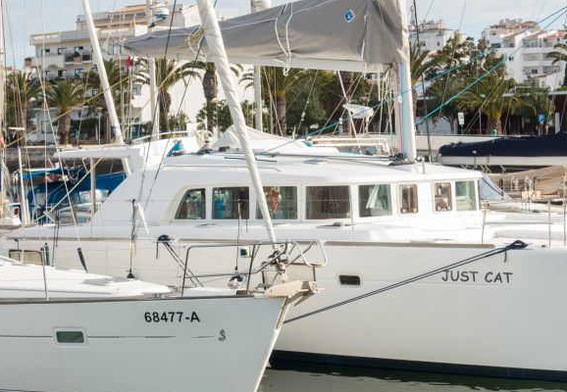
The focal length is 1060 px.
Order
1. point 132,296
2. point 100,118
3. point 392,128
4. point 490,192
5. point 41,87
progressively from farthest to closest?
point 100,118
point 41,87
point 490,192
point 392,128
point 132,296

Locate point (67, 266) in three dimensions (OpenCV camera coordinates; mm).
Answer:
(-2966, 963, 14412)

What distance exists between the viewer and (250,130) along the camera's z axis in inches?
620

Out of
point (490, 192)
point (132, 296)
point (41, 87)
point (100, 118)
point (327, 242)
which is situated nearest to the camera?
point (132, 296)

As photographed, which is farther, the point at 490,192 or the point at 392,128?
the point at 490,192

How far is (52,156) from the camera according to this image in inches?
668

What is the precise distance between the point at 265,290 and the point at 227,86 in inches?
82.1

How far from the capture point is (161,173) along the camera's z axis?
14.5 metres

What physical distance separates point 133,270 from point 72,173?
7.43m

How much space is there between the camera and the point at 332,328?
43.0 ft

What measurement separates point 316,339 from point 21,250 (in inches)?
175

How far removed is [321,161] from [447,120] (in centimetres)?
5382

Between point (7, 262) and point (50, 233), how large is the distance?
2.37 metres

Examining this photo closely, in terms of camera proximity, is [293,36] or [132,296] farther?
[293,36]

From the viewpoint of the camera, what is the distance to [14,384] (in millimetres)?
10868

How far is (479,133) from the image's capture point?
65703mm

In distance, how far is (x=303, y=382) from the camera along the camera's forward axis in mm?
12740

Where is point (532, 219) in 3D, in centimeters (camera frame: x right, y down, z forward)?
(361, 32, 1581)

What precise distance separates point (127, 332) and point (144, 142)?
5.83 meters

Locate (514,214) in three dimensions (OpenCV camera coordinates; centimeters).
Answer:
(352, 27, 1656)

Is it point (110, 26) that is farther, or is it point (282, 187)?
point (110, 26)

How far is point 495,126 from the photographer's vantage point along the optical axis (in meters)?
62.5

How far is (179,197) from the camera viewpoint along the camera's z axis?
563 inches
